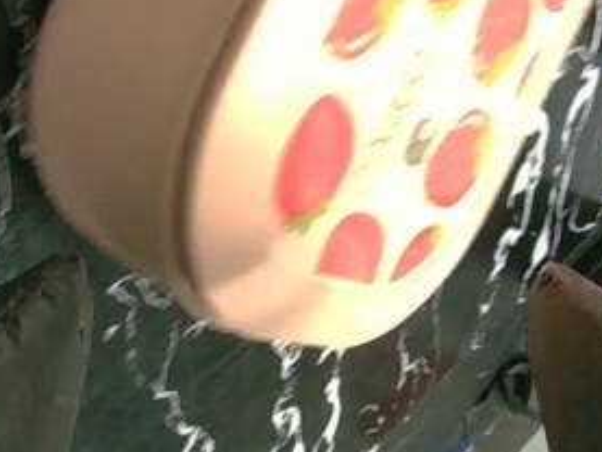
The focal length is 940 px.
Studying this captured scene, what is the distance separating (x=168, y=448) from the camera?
25.0 cm

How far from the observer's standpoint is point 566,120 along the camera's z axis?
376mm

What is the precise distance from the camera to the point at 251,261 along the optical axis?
149 mm

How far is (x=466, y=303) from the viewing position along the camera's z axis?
1.230 feet

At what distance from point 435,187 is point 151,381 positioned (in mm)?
89

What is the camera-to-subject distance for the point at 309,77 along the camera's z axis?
0.464ft

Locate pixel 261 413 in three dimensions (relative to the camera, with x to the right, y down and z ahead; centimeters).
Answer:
(-1.1, 5.5, 28.1)

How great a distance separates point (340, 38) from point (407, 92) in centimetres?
2.5

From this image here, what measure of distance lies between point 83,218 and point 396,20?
6.0 cm

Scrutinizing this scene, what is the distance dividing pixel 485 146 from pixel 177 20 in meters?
0.084

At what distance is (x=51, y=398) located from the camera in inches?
5.22

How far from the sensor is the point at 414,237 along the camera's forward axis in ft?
0.623

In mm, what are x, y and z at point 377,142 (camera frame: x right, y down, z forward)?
(13, -15, 163)

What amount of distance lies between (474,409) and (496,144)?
0.264 m

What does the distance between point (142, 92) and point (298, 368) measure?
163 millimetres

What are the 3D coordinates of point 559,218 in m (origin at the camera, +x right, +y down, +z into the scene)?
(0.116, -0.004, 0.420)

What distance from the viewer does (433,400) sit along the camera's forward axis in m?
0.392

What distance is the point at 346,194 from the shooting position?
16.3 cm
